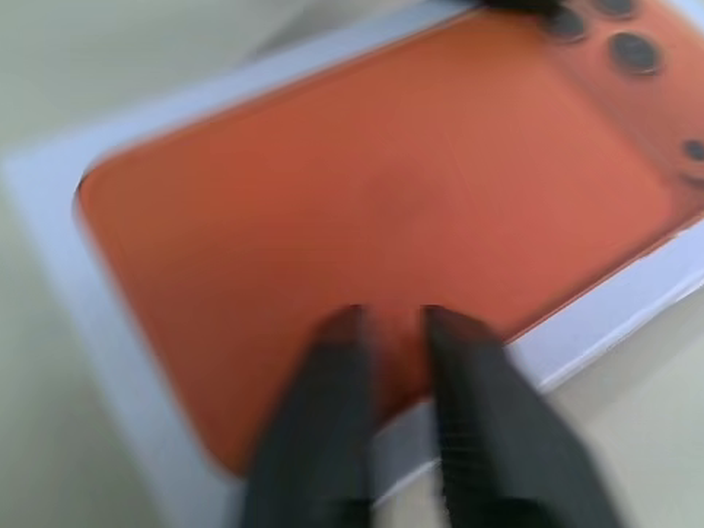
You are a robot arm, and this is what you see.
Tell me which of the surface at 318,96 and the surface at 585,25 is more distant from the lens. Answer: The surface at 585,25
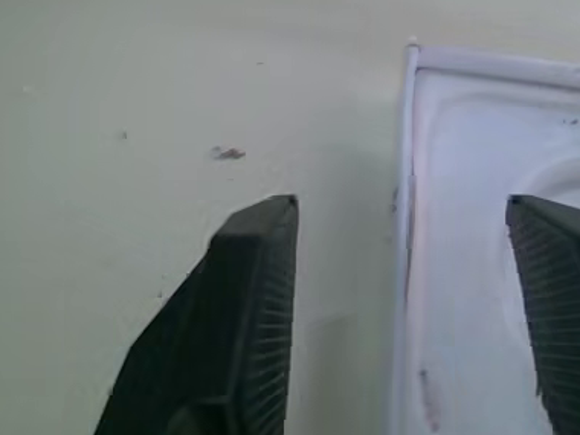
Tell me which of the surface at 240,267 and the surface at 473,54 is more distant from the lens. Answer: The surface at 473,54
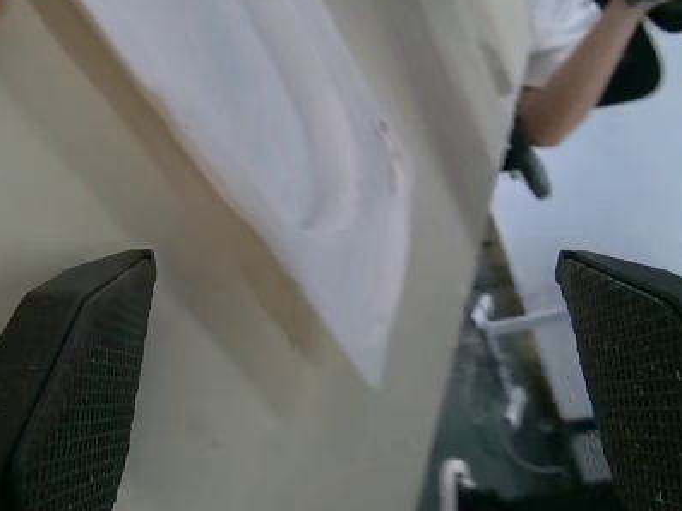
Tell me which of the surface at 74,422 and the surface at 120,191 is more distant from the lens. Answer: The surface at 120,191
